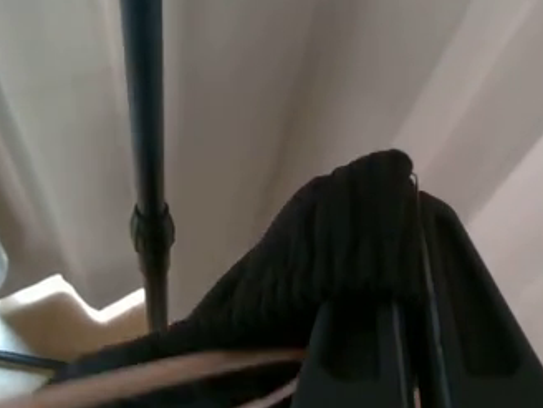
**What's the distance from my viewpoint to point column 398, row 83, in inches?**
22.1 in

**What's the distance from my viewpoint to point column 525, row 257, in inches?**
31.6 in

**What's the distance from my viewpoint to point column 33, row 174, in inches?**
30.7 in

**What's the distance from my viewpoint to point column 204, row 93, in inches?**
24.5 in

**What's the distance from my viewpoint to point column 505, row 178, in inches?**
26.2 in

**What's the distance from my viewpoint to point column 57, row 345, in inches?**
45.1 in

